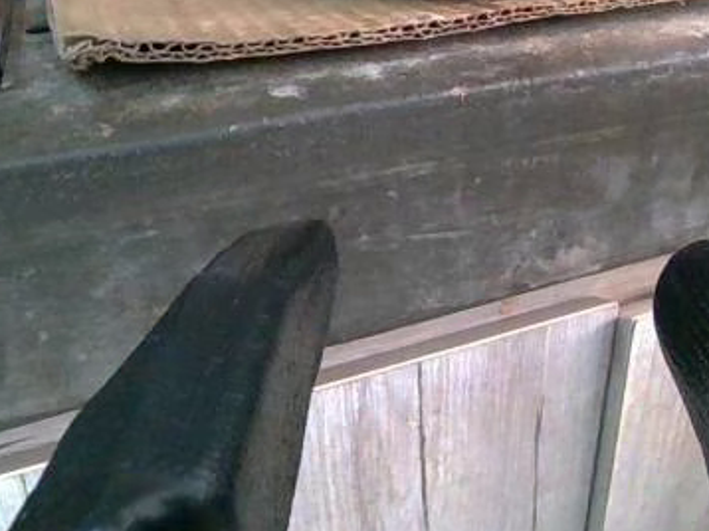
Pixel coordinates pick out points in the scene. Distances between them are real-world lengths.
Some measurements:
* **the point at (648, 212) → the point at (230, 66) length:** 0.146 metres
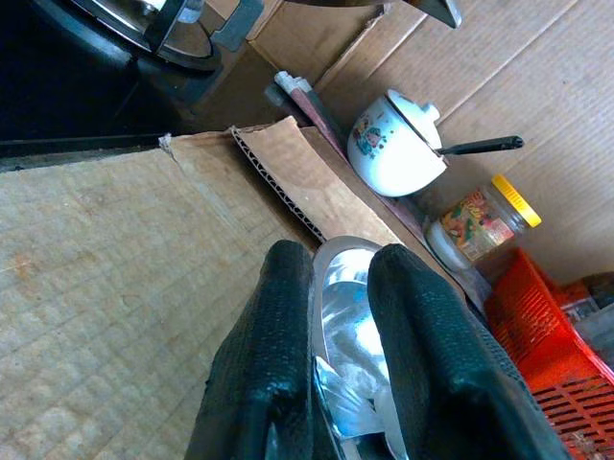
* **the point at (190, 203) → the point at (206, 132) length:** 0.071 metres
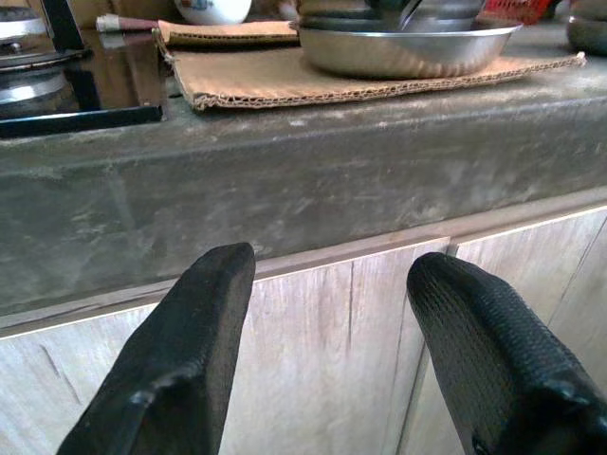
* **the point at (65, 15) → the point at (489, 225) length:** 0.393 metres
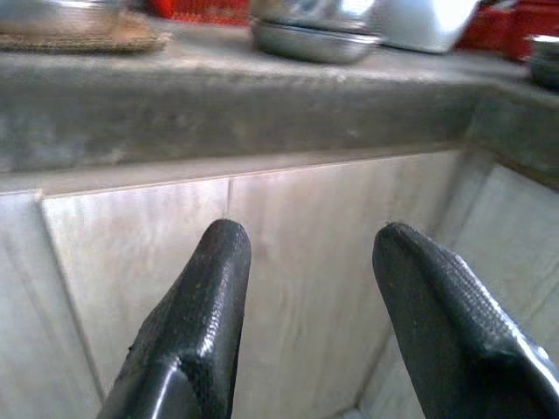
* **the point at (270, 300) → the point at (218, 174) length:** 0.210 metres
